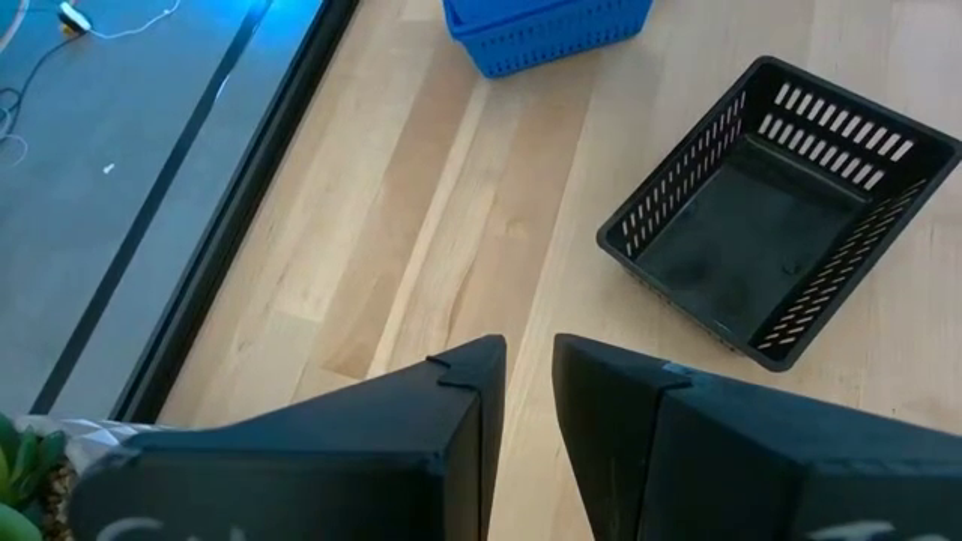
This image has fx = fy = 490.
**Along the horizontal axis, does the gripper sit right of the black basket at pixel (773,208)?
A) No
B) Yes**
A

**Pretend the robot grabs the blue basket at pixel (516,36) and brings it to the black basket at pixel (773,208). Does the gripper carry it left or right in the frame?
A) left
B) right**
B

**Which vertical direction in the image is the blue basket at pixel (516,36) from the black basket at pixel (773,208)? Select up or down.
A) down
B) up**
B

